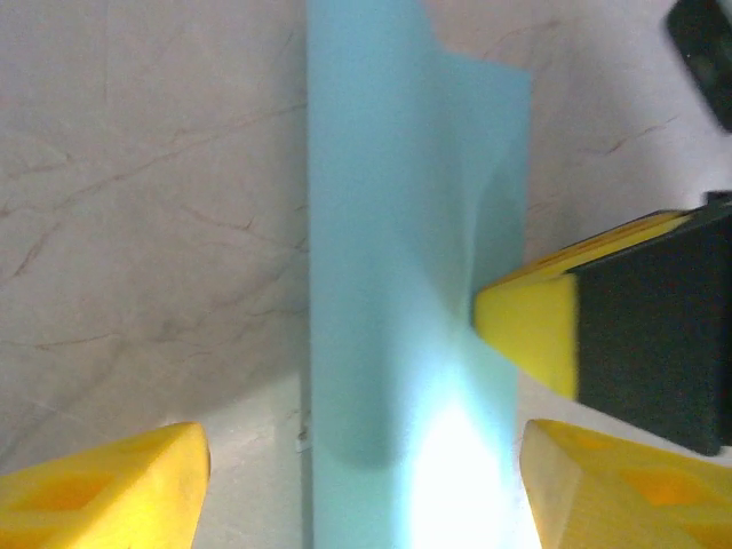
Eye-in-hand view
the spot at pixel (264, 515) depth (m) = 0.124
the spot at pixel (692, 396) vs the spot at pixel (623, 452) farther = spot at pixel (692, 396)
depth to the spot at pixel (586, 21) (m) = 0.163
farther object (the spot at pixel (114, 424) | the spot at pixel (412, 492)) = spot at pixel (412, 492)
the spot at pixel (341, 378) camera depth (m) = 0.130
